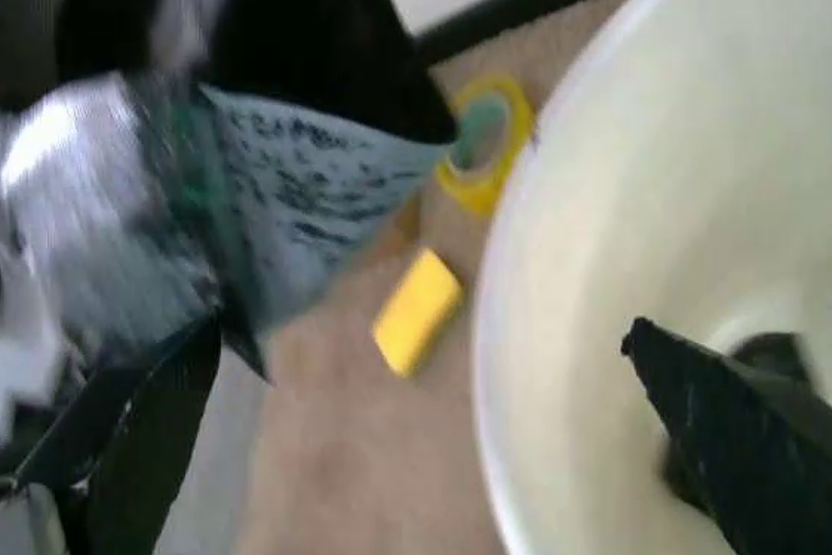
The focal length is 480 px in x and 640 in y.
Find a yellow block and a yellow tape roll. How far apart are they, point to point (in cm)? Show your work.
Yellow block: pixel (417, 312), depth ≈ 56.5 cm
Yellow tape roll: pixel (485, 138), depth ≈ 57.7 cm
Gap across the image ≈ 17.6 cm
Depth gap = 57.7 - 56.5 = 1.2 cm
Straight-line distance = √(gap across the image² + depth gap²) = √(17.6² + 1.2²) = 17.6 cm
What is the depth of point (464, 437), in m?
0.513
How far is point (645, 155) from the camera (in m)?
0.258
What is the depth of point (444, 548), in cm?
49.6
